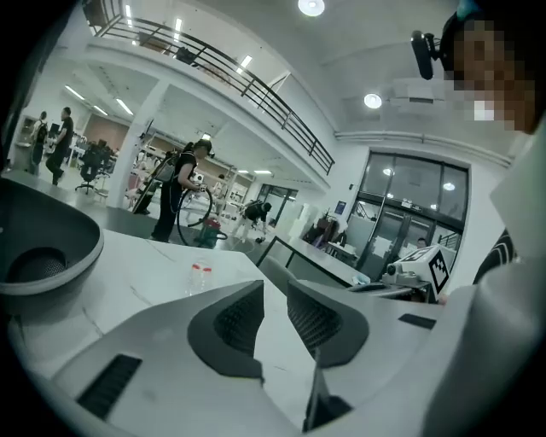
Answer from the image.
farther object (the spot at pixel <183, 160> | the spot at pixel <354, 206>): The spot at pixel <354, 206>.
the spot at pixel <221, 190> camera range: 2.93 meters.
camera depth of the spot at pixel <256, 151>: 3.89 meters.
